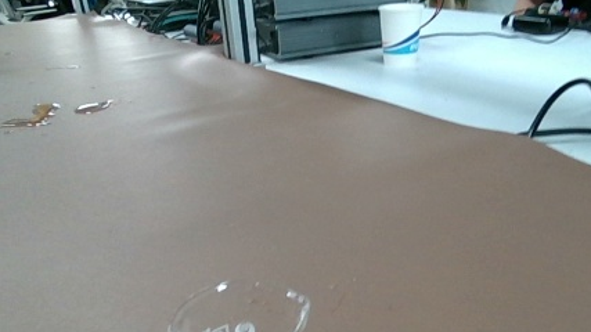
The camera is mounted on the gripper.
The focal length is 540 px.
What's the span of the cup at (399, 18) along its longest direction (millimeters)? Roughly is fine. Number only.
89
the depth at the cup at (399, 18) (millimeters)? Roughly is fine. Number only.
793
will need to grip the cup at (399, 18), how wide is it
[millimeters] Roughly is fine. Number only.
54
